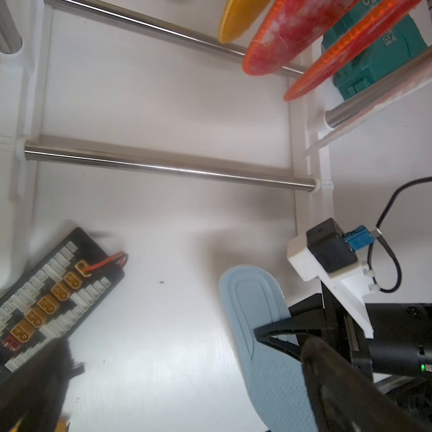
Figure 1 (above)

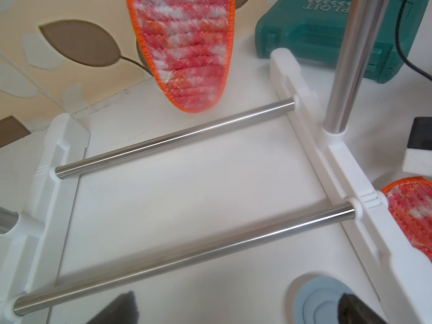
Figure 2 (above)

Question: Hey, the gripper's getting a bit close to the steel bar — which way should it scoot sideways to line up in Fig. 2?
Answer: left

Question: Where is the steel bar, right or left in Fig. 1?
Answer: left

